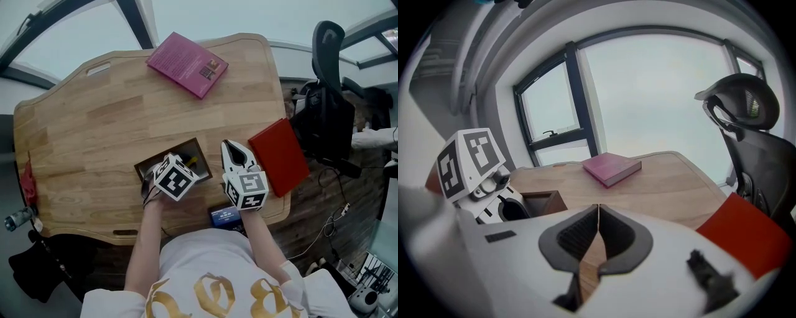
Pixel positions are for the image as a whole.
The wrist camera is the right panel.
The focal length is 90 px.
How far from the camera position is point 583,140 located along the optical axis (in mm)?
910

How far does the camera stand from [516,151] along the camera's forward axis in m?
0.935

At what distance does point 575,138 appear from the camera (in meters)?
0.893

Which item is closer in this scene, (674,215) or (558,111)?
(674,215)

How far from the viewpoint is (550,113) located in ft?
3.016

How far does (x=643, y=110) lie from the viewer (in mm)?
695

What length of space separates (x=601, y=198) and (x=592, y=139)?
2.105 ft

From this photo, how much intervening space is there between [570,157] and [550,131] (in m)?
0.393

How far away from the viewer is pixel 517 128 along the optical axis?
0.944 metres

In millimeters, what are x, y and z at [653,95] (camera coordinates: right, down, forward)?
(454, -517, 624)

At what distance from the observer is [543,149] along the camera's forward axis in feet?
3.634

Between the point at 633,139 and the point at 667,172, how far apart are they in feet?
1.937

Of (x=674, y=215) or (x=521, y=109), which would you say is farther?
(x=521, y=109)

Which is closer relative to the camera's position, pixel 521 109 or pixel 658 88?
pixel 658 88

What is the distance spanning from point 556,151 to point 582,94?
0.698m

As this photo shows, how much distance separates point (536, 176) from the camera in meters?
0.508

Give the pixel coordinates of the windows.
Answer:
[647, 93]

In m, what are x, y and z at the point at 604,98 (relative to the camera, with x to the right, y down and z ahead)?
(0.047, -0.529, 0.742)
